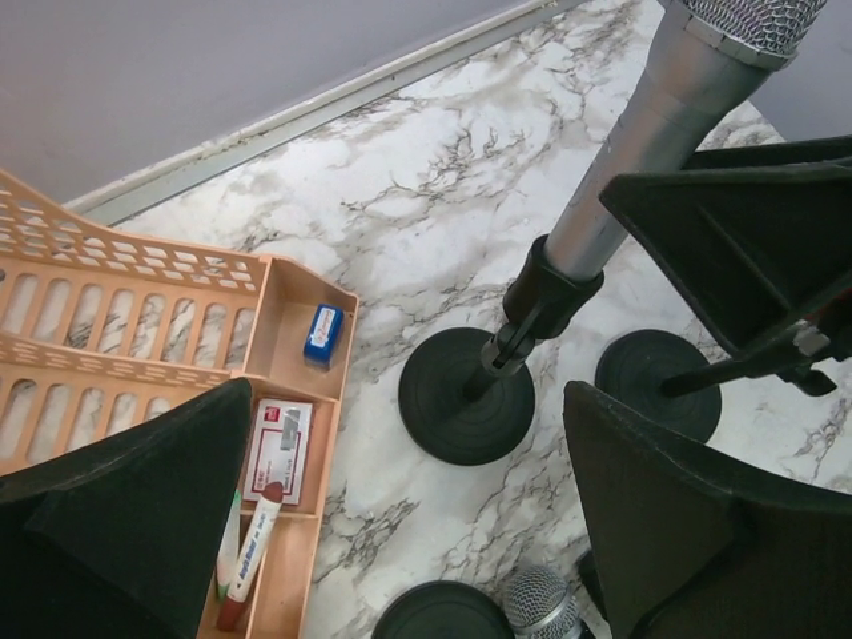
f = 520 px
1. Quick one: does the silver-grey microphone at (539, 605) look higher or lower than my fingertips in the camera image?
lower
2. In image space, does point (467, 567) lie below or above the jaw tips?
below
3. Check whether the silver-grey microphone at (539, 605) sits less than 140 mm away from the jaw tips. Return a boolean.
false
